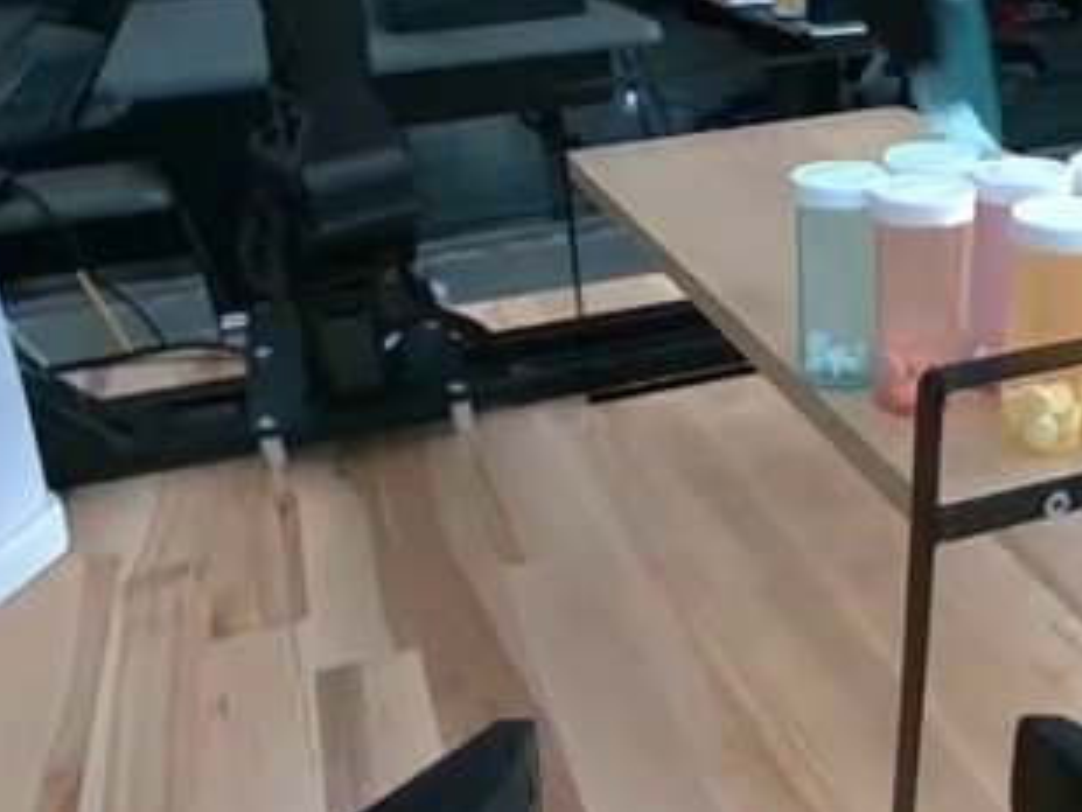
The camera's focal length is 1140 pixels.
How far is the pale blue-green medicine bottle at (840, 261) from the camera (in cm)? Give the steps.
Real span ≈ 6.3 cm
Endpoints: (840, 162), (840, 386)
Apparent span = 386 - 162 = 224 px
Depth = focal length * real span / apparent span = 1140 * 6.3 / 224 = 32.1 cm
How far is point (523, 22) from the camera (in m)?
1.008
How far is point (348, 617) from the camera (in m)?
0.505
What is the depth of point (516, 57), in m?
0.934
